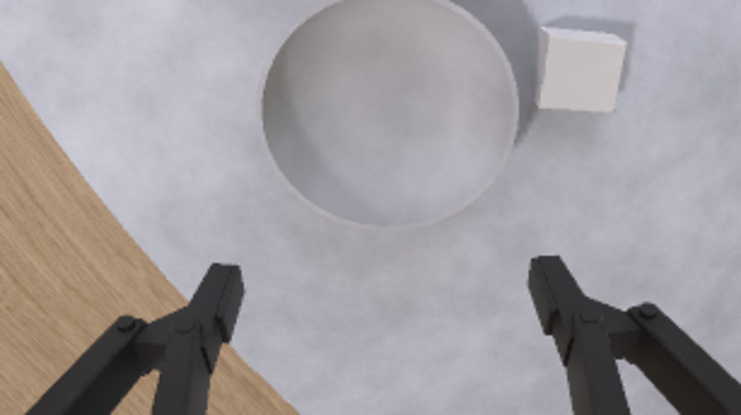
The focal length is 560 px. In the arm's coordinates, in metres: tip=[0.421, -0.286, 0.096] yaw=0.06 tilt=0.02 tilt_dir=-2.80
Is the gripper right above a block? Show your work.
Block: pixel (578, 71)
Going straight down, the gripper lands at: (387, 72)
Gap right in the image ≈ 0.101 m
Gap up in the image ≈ 0.006 m
Image right, in the arm's axes = (cos(yaw), sin(yaw)) = (cos(0.06), sin(0.06)) = (0.998, 0.060)
Image up, in the arm's axes = (-sin(yaw), cos(yaw)) = (-0.060, 0.998)
Move = gap right × image right + gap up × image up = 0.101 × (0.998, 0.060) + 0.006 × (-0.060, 0.998) = (0.100, 0.012) m
Target = tip + move = (0.421, -0.286) + (0.100, 0.012) = (0.521, -0.274) m
Length of the move = √(0.100² + 0.012²) = 0.101 m
Lined up (within 0.02 m)? 0.101 ≥ 0.02, so no
